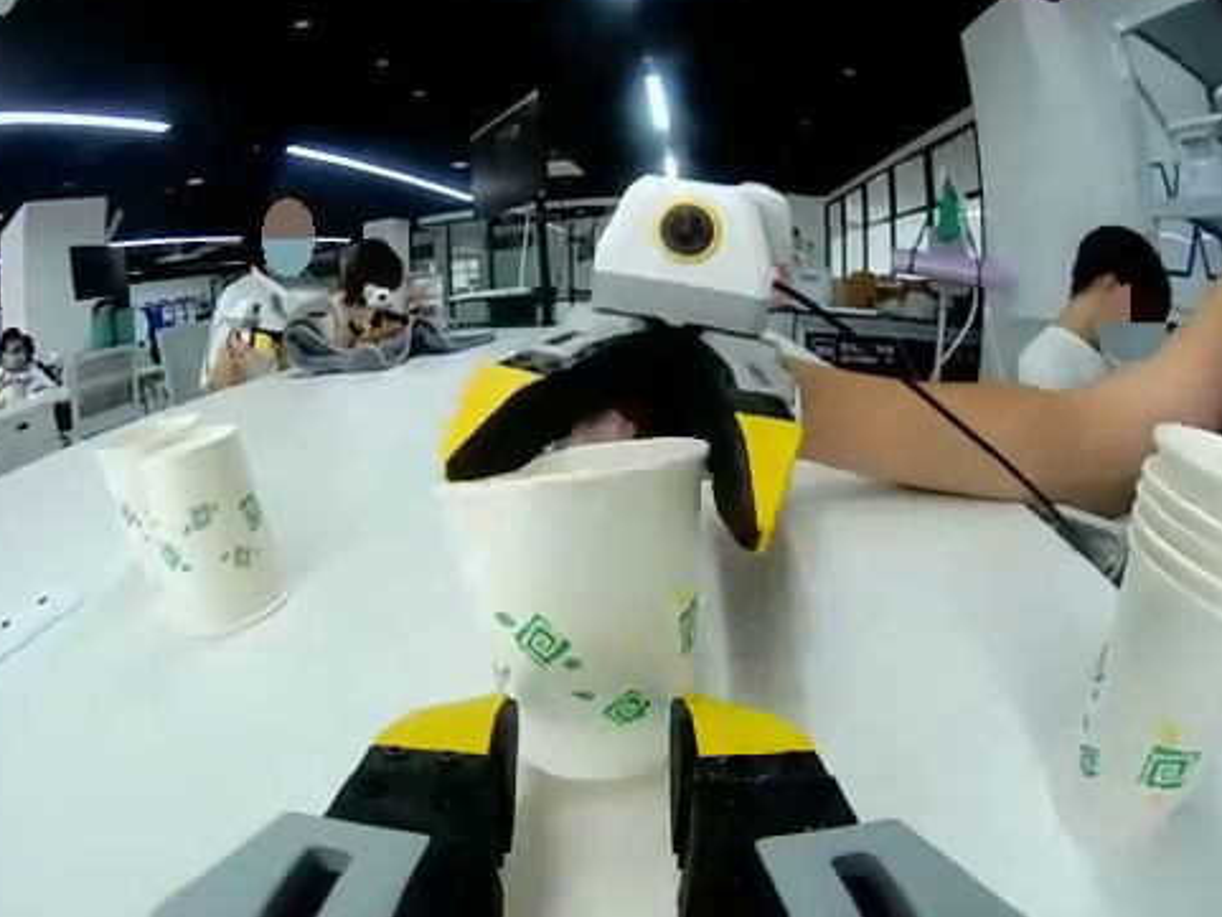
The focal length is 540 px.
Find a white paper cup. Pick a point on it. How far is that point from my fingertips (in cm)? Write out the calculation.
Where the fingertips would meet: at (597, 665), depth ≈ 12.4 cm
White paper cup: at (575, 544), depth ≈ 10.8 cm
Forward = object depth − fingertip depth = 10.8 − 12.4 = -1.6 cm
Right of the fingertips ≈ -0.4 cm
Down from the fingertips ≈ -3.3 cm
Straight-line distance = √(forward² + right² + down²) = √((-1.6)² + (-0.4)² + (-3.3)²) = 3.7 cm
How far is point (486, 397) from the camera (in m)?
0.155
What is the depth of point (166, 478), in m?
0.171
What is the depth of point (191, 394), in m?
1.247
